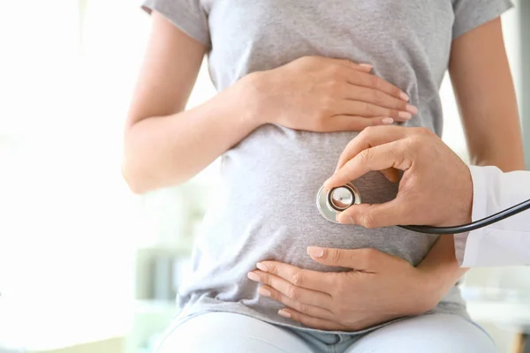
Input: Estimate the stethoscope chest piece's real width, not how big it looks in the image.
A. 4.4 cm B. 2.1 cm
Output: A
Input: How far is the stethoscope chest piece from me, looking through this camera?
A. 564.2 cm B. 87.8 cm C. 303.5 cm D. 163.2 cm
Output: B
